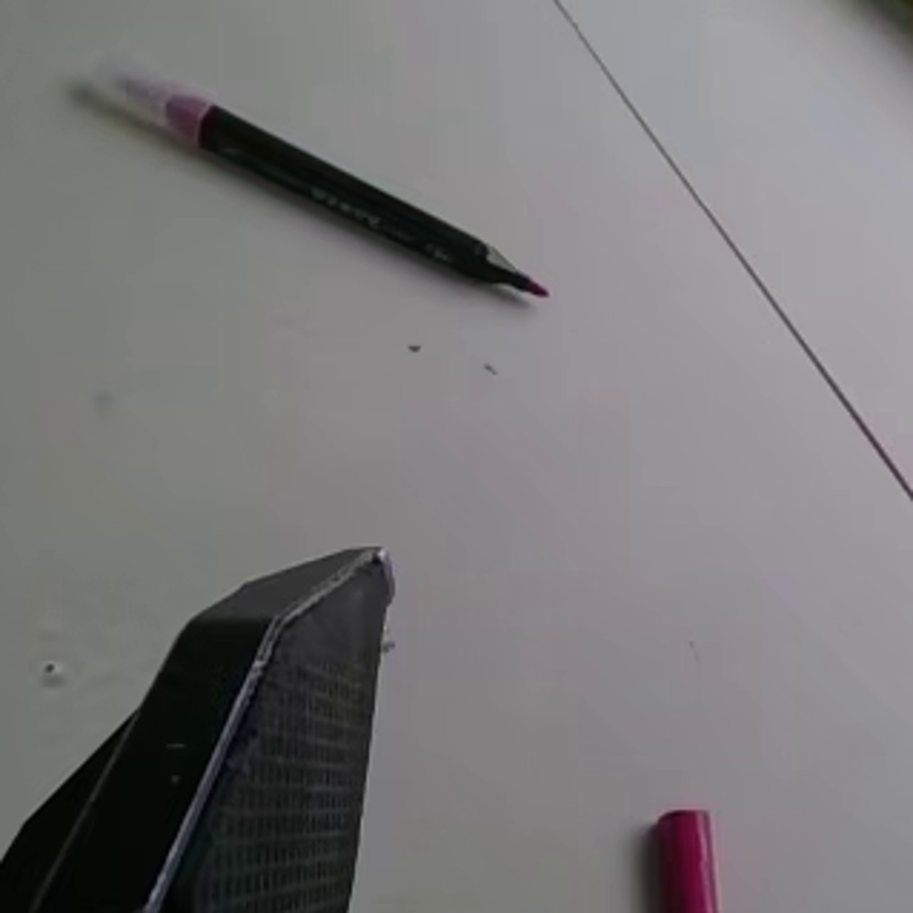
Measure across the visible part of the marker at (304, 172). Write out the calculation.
Real size: about 13.5 cm
Opposite edges: (99, 75), (538, 284)
Apparent size = sqrt((538 - 99)^2 + (284 - 75)^2) = 486 px
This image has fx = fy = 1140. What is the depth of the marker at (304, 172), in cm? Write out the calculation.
Depth = focal length * real size / apparent size = 1140 * 13.5 / 486 = 31.7 cm
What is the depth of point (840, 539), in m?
0.331
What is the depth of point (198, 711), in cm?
6.9
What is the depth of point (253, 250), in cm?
30.2
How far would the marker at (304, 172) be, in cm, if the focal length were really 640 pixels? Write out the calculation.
Depth = focal length * real size / apparent size = 640 * 13.5 / 486 = 17.8 cm
